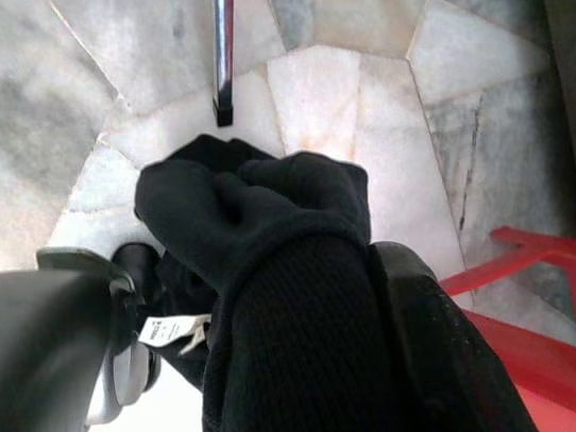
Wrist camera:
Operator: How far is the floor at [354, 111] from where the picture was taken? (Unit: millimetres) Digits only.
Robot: 674
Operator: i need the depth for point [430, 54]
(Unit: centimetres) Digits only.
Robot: 70.9
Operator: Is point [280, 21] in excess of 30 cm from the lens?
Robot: yes
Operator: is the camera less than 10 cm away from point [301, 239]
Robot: yes
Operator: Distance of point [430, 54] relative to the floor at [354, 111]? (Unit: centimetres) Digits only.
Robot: 17.2
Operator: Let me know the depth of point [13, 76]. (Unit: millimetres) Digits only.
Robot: 541
